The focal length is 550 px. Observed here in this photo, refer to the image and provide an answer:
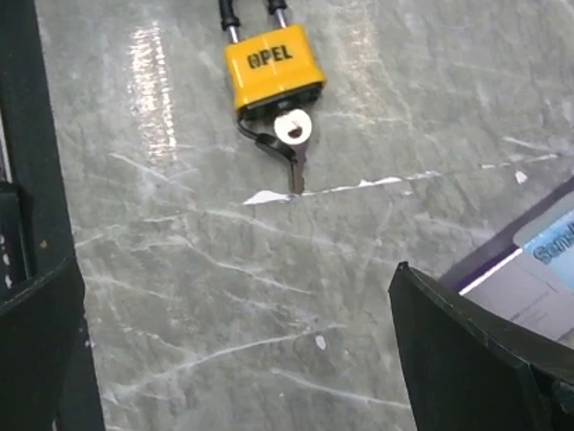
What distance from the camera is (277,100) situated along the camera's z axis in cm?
28.1

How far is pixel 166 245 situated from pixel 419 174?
0.485ft

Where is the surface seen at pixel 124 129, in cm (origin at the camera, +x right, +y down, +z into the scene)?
(-9.3, -4.9, 30.8)

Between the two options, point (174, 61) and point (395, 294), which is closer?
point (395, 294)

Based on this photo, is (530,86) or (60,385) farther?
(530,86)

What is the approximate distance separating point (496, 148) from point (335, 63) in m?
0.10

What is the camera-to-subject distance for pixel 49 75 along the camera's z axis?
12.13 inches

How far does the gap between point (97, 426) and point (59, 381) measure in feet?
0.71

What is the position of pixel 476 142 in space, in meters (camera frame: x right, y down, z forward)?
(0.103, -0.040, 0.305)

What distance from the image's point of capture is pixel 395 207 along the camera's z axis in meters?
0.31

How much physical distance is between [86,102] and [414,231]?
0.20 metres

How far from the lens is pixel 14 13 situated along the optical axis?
1.019 ft

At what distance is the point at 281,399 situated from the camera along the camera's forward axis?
0.32 m

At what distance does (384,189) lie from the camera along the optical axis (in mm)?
307

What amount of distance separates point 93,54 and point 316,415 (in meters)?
0.24

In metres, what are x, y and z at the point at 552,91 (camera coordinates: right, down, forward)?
(0.143, -0.067, 0.302)

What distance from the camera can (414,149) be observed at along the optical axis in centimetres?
30.6

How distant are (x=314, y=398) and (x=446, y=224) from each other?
0.404 ft

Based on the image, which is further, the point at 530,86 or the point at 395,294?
the point at 530,86

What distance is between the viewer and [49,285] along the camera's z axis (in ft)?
0.41

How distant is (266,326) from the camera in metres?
0.31
